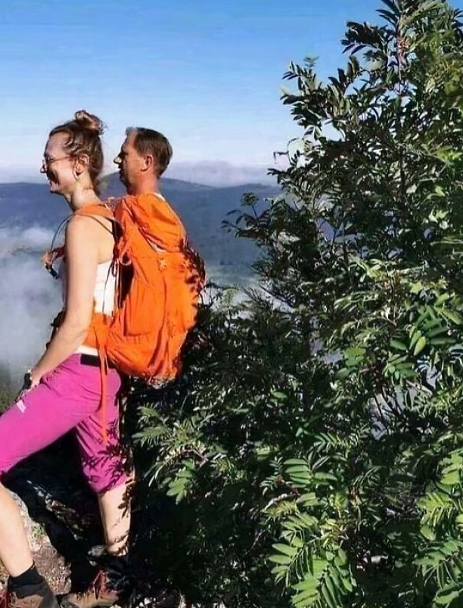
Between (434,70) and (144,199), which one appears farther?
(144,199)

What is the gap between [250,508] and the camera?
2.81 meters

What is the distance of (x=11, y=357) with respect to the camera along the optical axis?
45.1 m

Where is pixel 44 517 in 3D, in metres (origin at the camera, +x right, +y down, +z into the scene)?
(-1.15, 1.31, 4.30)

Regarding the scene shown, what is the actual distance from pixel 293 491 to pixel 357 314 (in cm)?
67

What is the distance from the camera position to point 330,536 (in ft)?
7.22

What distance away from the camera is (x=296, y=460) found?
234 cm

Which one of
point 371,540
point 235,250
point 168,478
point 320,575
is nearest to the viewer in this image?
point 320,575

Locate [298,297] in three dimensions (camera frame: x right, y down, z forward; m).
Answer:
(0.31, -0.03, 3.16)

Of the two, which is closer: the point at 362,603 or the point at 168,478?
the point at 362,603

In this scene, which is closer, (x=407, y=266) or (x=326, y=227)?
(x=407, y=266)

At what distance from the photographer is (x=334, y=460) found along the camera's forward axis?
7.84 feet

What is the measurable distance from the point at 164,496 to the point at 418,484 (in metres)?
1.99

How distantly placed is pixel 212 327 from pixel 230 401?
0.58 m

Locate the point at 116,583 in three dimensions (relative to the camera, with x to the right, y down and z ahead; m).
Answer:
(-0.60, 1.45, 3.63)

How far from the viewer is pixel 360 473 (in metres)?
2.35

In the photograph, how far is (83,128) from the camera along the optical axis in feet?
10.5

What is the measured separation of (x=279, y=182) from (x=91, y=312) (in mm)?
1022

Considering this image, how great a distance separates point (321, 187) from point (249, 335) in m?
0.77

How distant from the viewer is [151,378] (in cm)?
337

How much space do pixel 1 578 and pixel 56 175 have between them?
2192 millimetres

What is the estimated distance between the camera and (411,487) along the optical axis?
2411 millimetres

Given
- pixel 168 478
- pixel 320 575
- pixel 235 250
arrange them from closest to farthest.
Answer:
pixel 320 575 < pixel 168 478 < pixel 235 250
